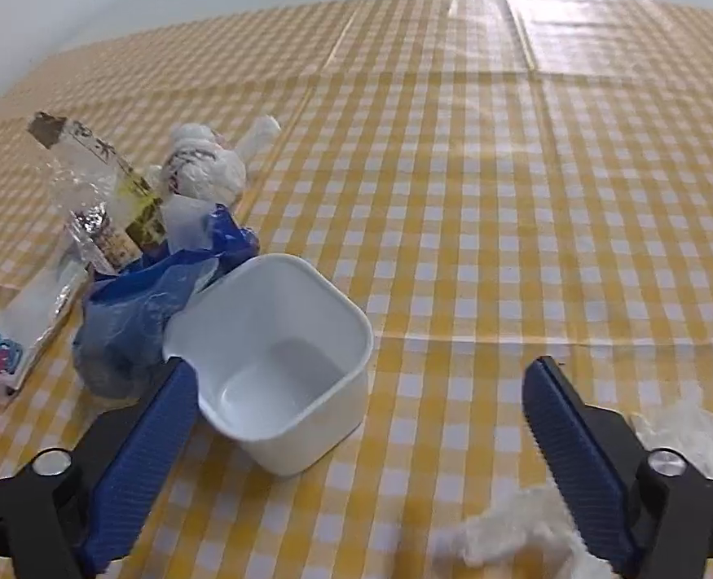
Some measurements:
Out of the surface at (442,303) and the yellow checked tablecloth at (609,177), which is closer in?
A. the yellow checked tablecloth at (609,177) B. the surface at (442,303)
B. the surface at (442,303)
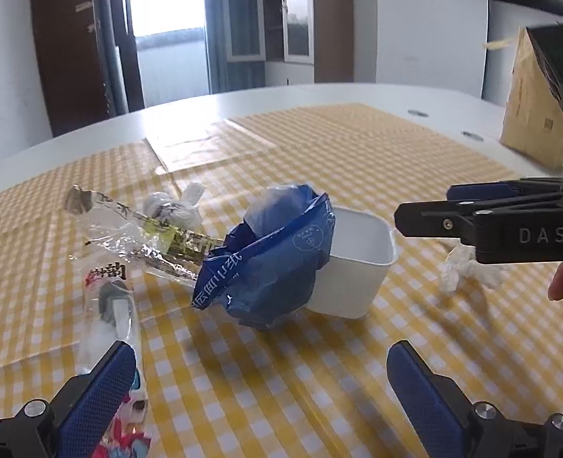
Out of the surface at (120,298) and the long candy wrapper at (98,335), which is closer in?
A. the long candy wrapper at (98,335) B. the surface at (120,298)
A. the long candy wrapper at (98,335)
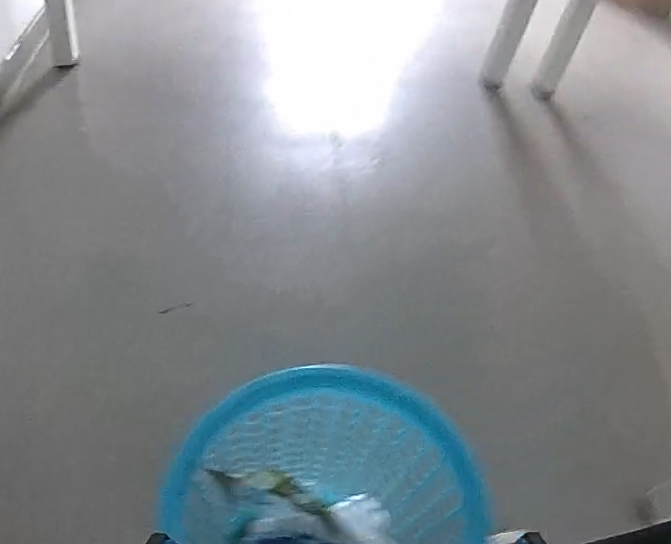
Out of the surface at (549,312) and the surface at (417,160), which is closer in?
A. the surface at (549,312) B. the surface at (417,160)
A. the surface at (549,312)
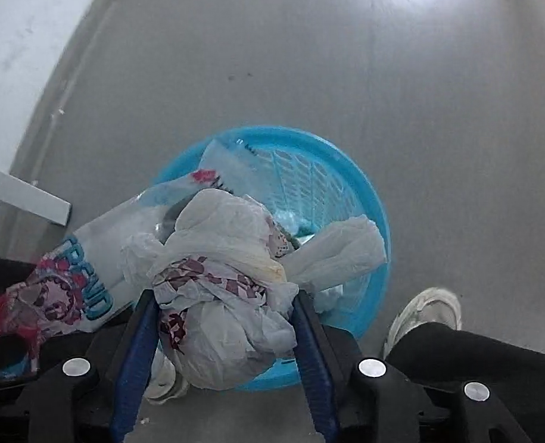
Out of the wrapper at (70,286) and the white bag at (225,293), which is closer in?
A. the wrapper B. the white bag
B. the white bag
